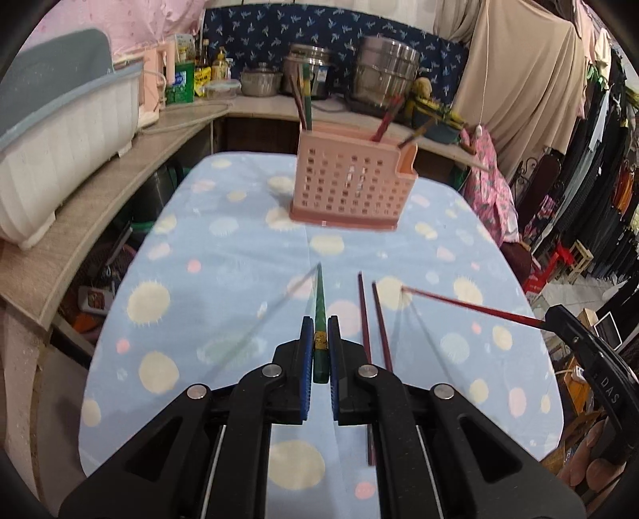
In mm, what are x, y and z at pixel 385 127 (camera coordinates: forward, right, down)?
(326, 99, -199)

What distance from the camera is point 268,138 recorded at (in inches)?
33.73

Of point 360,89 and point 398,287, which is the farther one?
point 360,89

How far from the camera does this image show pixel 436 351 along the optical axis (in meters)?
0.264

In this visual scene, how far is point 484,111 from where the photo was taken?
959 mm

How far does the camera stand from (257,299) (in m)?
0.278

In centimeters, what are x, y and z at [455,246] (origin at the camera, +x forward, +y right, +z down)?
(41.4, 25.4, -2.3)

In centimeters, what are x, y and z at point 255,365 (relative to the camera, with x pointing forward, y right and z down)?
(22.5, -6.6, 10.7)

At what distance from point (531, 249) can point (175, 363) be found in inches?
64.46

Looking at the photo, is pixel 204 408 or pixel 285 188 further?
pixel 285 188

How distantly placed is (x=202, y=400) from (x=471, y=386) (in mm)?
307

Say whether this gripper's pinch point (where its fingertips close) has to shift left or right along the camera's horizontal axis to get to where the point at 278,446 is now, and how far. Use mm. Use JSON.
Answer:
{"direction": "left", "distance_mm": 37}

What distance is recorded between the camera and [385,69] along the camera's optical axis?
2.415 feet

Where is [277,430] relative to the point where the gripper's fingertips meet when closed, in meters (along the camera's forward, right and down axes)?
(0.053, -0.039, 0.124)

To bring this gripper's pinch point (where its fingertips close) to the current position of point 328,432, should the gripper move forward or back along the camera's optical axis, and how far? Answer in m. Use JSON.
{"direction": "forward", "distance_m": 0.059}

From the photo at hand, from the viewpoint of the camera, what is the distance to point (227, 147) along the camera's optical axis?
0.878 metres

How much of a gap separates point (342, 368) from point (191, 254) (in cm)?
29.3

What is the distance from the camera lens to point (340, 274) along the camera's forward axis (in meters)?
0.322

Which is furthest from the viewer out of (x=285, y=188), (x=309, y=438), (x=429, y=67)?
(x=429, y=67)

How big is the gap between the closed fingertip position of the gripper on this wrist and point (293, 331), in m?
0.138

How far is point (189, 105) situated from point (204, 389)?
2.861 feet

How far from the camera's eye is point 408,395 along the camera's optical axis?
0.208 ft

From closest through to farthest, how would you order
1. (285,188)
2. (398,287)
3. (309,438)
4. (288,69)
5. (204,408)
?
1. (204,408)
2. (309,438)
3. (398,287)
4. (285,188)
5. (288,69)

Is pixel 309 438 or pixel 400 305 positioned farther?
pixel 400 305

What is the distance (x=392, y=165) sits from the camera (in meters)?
0.319

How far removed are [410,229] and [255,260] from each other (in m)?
0.276
